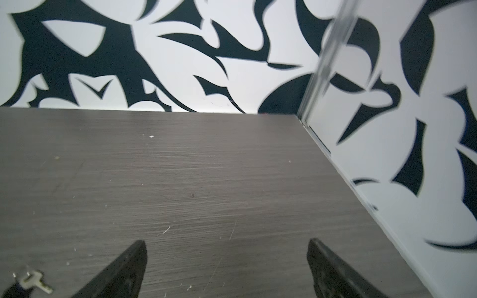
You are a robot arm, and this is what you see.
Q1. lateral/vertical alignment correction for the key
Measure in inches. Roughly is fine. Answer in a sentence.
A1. In the wrist camera view, aligning the jaws with the key takes a move of 8 inches left and 4 inches down.

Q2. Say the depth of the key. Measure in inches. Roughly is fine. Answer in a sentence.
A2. The distance from the camera to the key is 7 inches.

